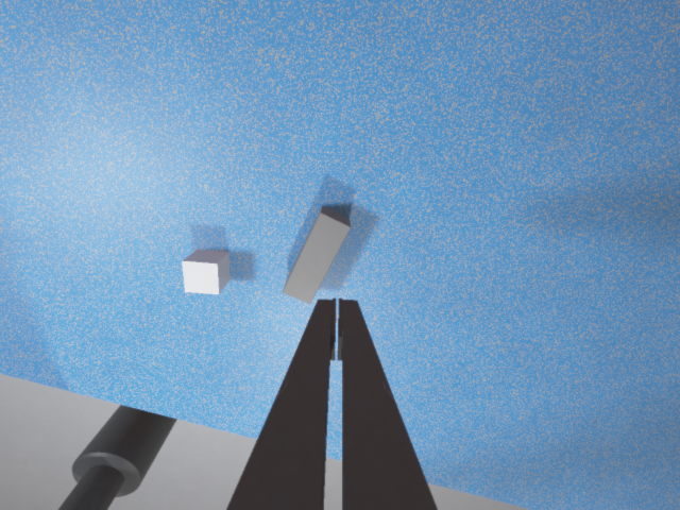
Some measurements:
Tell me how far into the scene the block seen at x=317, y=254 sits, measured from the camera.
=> About 10.9 inches.
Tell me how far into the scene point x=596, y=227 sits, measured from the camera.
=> About 12.1 inches.
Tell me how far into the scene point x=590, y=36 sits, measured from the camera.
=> About 9.7 inches.
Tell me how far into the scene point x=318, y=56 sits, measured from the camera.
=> About 9.8 inches.
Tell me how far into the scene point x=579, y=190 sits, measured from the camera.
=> About 11.6 inches.
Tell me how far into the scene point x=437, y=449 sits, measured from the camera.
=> About 16.6 inches.
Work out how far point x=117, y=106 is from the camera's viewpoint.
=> About 10.2 inches.
